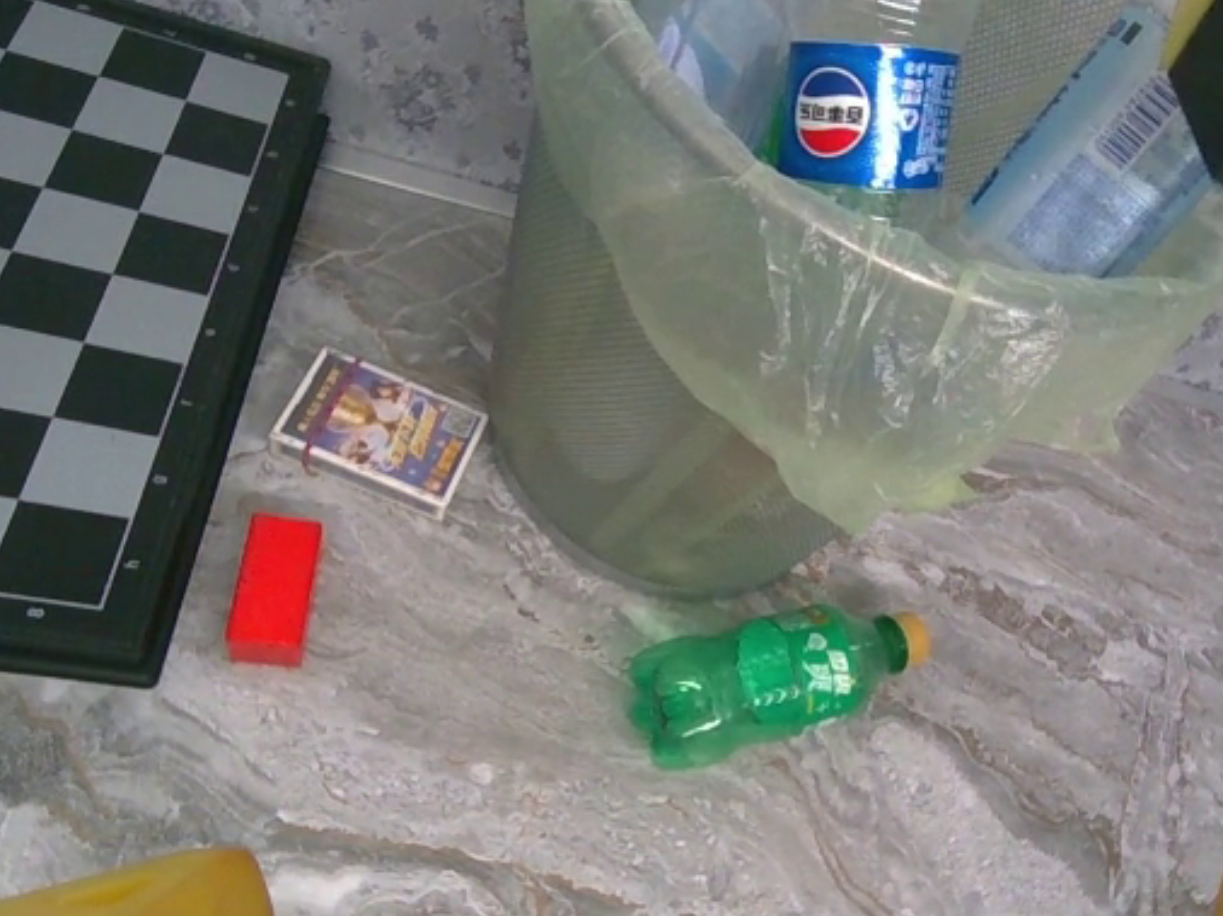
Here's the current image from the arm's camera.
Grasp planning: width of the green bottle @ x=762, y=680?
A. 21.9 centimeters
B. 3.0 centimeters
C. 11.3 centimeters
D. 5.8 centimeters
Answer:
D.
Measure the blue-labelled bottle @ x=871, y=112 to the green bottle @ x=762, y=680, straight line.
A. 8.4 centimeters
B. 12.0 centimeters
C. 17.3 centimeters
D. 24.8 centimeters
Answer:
D.
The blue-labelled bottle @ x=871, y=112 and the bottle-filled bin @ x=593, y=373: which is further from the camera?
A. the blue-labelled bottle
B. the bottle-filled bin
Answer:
B.
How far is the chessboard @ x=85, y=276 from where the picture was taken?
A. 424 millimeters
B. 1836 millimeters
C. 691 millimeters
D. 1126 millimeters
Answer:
A.
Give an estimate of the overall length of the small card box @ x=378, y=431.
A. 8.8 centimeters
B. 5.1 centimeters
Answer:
A.
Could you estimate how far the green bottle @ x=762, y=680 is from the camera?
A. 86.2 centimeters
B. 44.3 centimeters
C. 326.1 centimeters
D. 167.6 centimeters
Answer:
B.
